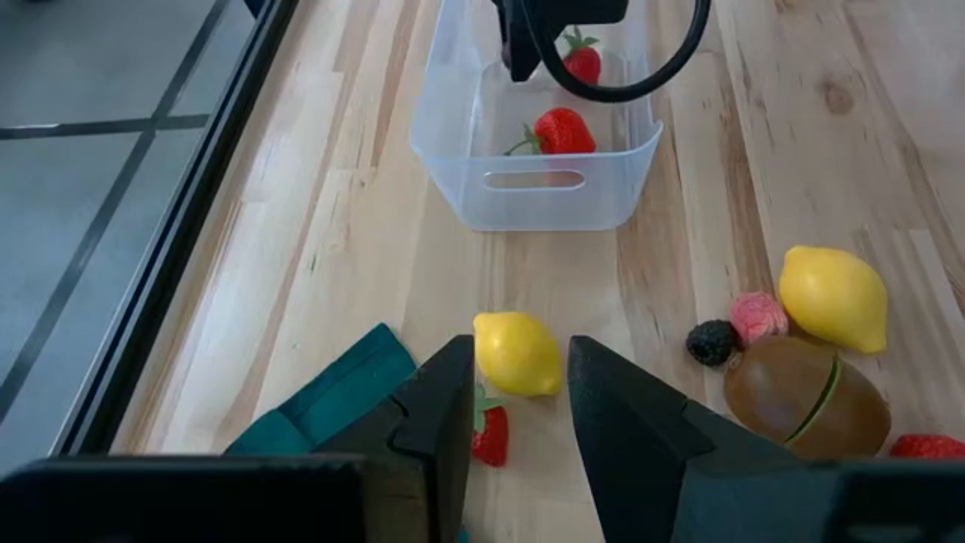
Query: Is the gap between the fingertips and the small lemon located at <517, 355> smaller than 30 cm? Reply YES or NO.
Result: YES
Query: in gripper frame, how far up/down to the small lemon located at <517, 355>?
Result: down 7.3 cm
